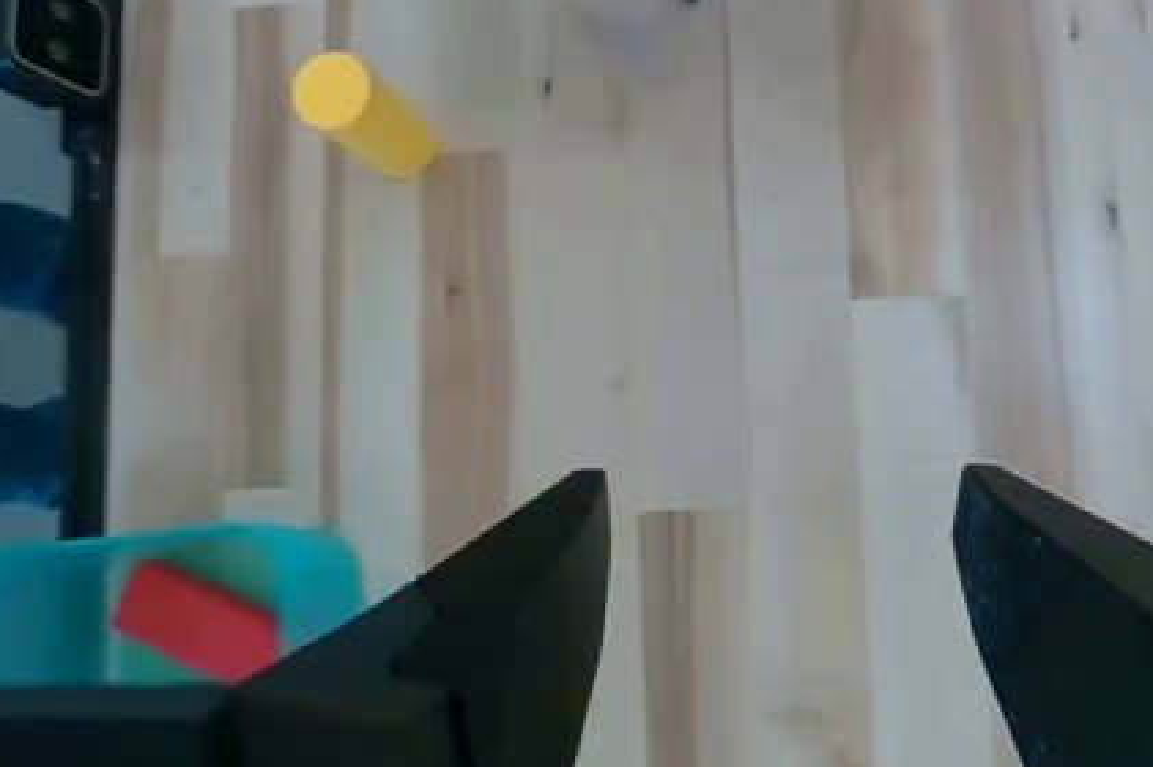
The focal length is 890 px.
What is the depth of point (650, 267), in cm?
36.2
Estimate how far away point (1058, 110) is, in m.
0.35
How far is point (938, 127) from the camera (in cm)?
35.5
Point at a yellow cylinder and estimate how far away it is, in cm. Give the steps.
Position in the image: (346, 102)
Endpoints: (302, 71), (433, 157)
Span in the image = √((433 - 302)² + (157 - 71)²) = 157 px
Physical span ≈ 6.1 cm
Depth = focal length × physical span / span in the image = 890 × 6.1 / 157 = 34.6 cm
